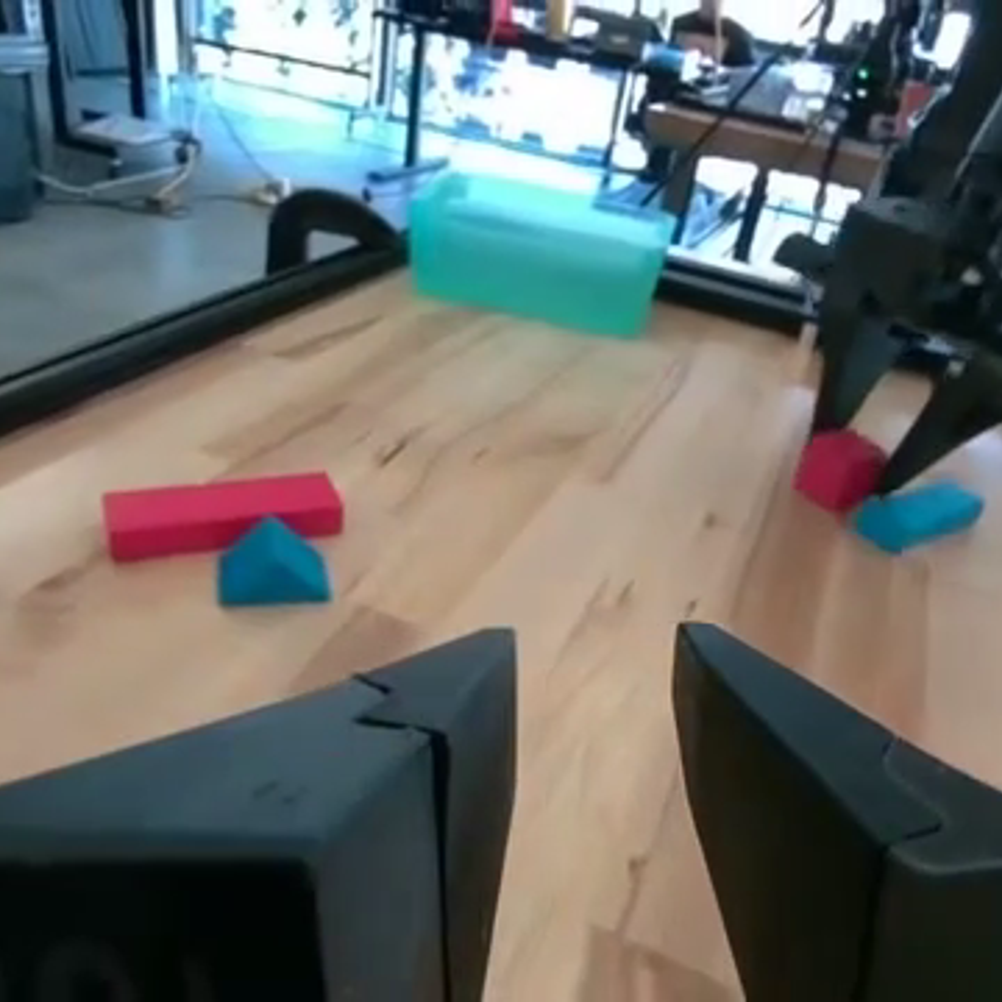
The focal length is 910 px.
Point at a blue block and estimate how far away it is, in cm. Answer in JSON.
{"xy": [268, 569], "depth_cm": 33.2}
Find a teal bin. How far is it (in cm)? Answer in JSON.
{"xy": [541, 254], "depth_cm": 60.8}
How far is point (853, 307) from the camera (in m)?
0.45
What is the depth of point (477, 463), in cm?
45.3
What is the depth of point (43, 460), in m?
0.40
